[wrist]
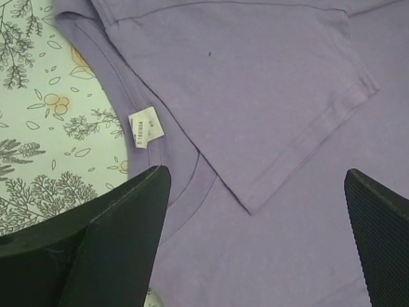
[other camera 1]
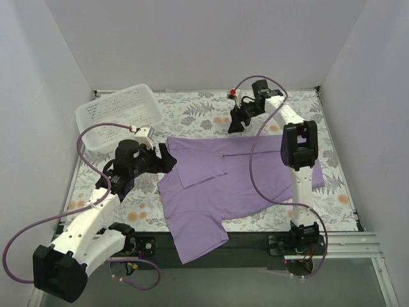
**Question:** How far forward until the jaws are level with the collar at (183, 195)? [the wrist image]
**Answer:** 0.065 m

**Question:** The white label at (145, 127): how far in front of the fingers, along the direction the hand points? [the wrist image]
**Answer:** 0.102 m

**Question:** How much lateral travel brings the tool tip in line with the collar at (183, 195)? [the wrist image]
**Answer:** 0.058 m to the left

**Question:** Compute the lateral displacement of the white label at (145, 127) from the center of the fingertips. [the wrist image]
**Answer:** 0.087 m to the left

